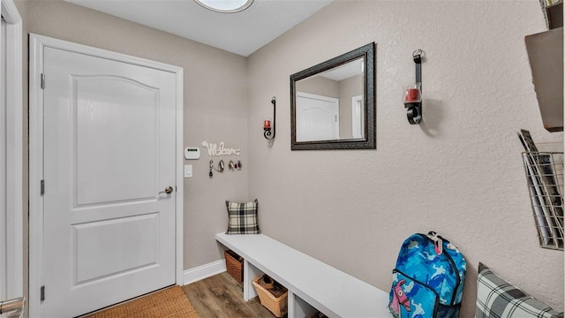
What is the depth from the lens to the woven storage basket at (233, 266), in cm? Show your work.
Edge pixels: (233, 251), (236, 280)
True span across the line of sight: about 29.1 cm
Span in pixels = sqrt((236 - 233)^2 + (280 - 251)^2) = 29 px
Focal length: about 250 px
Distance from the camera = focal length * true span / span in pixels = 250 * 29.1 / 29 = 250.9 cm
